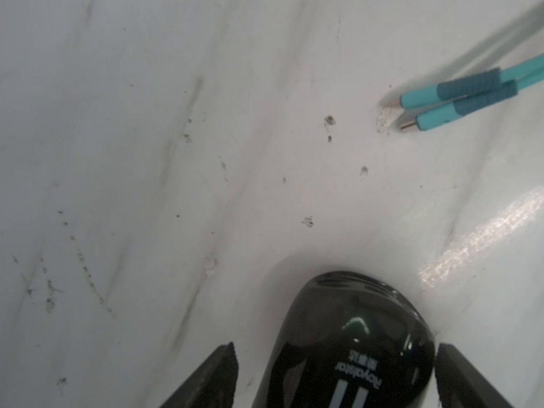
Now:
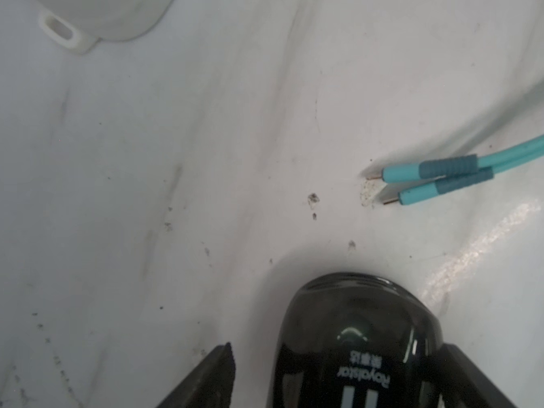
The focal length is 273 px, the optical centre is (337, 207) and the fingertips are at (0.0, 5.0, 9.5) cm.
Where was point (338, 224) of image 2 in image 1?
[352, 149]
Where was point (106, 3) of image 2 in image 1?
out of view
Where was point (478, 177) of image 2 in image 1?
[500, 95]
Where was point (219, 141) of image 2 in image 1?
[240, 56]
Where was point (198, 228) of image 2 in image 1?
[216, 142]
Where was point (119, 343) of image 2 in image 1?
[138, 246]
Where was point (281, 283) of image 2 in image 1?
[293, 202]
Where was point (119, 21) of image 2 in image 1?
out of view
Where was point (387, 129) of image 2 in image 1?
[408, 55]
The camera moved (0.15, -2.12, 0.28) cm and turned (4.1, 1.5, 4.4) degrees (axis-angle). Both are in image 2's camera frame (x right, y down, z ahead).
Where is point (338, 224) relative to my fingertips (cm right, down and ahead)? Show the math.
Same point in image 1: (352, 149)
Lens distortion: small, but non-square pixels can throw off triangulation
Depth ≈ 11.0 cm
Right of the camera = (x − centre x) × depth ÷ focal length = (338 − 337) × 11.0 ÷ 273 = 0.0 cm
Down from the camera = (y − centre y) × depth ÷ focal length = (224 − 207) × 11.0 ÷ 273 = 0.7 cm
Offset = (right, down, depth) − fingertips = (0.0, 0.7, 11.0) − (0.0, 5.0, 9.5) = (0.0, -4.3, 1.5) cm
Would closing now pinch that exact spot? no
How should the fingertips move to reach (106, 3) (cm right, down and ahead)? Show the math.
Same point in image 1: out of view, so can't triangulate
Depth ≈ 8.9 cm
Right of the camera ≈ -7.6 cm
Down from the camera ≈ -6.3 cm
Offset = (right, down, depth) − fingertips = (-7.6, -6.3, 8.9) − (0.0, 5.0, 9.5) = (-7.6, -11.3, -0.6) cm
Would closing now pinch that exact spot? no
